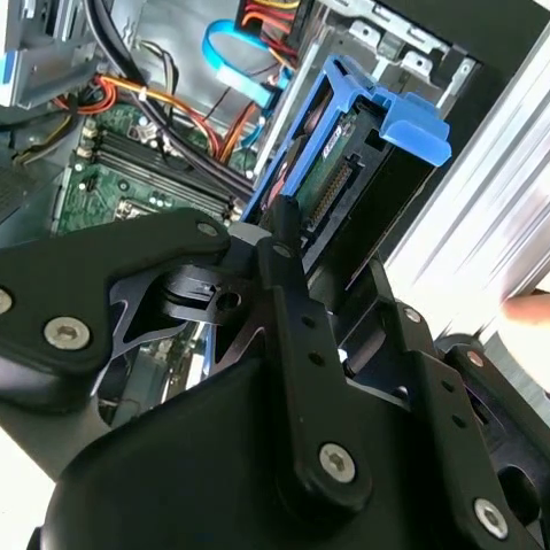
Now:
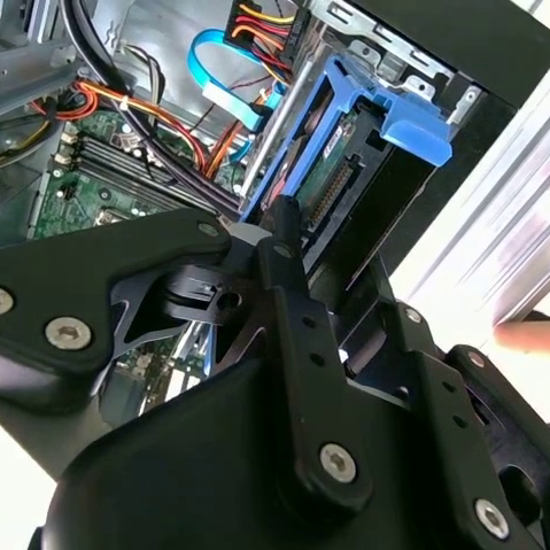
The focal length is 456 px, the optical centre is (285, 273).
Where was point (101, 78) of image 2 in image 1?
[121, 71]
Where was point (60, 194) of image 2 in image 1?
[82, 187]
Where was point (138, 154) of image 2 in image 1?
[154, 145]
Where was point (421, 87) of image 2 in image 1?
[419, 63]
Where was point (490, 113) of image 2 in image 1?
[486, 83]
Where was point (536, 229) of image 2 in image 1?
[539, 202]
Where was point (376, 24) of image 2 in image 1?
[374, 5]
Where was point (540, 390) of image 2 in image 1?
[549, 360]
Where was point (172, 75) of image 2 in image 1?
[185, 67]
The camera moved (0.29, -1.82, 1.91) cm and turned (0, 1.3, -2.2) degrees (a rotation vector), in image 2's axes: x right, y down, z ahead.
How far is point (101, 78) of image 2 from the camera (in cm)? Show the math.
In image 1: (121, 71)
Lens distortion: small
Corrected for the turn = (121, 71) rotated by (0, -1.3, 2.2) degrees = (117, 63)
Parallax in x = 117 - 101 = 16 px
Pixels from centre = 117 - 285 = -168 px
Depth = (focal length * move right - pixels from centre * move ahead) / parallax = (456 * 0.29 - (-168) * 1.91) / 16 = (132.24 - (-320.88)) / 16 = 453.12 / 16 = 28.3 cm
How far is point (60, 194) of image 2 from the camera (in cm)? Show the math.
In image 1: (82, 187)
Lens distortion: small
Corrected for the turn = (82, 187) rotated by (0, -1.3, 2.2) degrees = (73, 178)
Parallax in y = 178 - 194 = -16 px
Pixels from centre = 178 - 273 = -95 px
Depth = (focal length * move down - pixels from centre * move ahead) / parallax = (456 * (-1.82) - (-95) * 1.91) / (-16) = (-829.92 - (-181.45)) / (-16) = -648.47 / (-16) = 40.5 cm
